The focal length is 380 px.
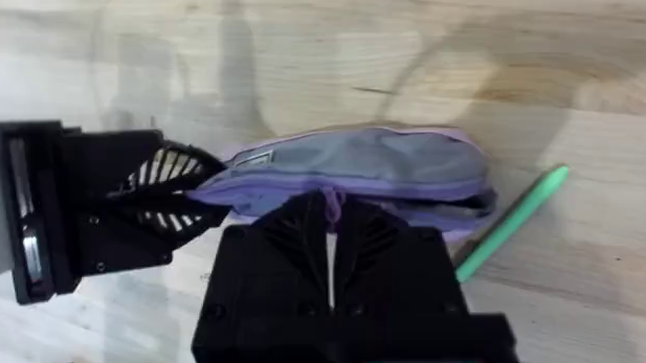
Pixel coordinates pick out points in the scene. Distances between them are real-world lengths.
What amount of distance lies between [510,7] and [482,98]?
0.061 m

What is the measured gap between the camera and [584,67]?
0.245 m

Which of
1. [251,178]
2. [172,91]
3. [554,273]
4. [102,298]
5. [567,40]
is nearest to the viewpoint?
[251,178]

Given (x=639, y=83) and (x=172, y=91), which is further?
(x=172, y=91)

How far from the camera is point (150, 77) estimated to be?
366 mm

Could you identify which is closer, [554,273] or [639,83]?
[639,83]

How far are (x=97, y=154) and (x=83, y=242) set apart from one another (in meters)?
0.054

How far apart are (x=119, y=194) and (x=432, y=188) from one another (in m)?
0.191

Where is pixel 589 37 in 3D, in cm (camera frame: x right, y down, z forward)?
(17.1, -9.3, 24.0)

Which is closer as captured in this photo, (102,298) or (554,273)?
(554,273)

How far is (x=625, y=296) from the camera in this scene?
26.6 cm

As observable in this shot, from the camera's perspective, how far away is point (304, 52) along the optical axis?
30.8 centimetres

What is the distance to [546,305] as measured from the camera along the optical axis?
0.940 feet

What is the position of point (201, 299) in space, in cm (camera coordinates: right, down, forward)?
(-12.7, 12.4, 40.5)

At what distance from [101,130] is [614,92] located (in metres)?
0.447

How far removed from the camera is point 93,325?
0.474 m

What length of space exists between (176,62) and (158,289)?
0.795ft

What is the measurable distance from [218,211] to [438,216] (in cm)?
14.8

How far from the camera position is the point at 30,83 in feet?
1.383

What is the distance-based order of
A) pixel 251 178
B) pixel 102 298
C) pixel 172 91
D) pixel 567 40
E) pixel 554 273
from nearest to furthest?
pixel 251 178 < pixel 567 40 < pixel 554 273 < pixel 172 91 < pixel 102 298

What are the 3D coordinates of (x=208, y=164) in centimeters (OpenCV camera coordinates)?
(-8.0, -1.2, 27.0)

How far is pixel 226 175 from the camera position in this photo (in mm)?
243

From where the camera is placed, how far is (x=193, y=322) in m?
0.415
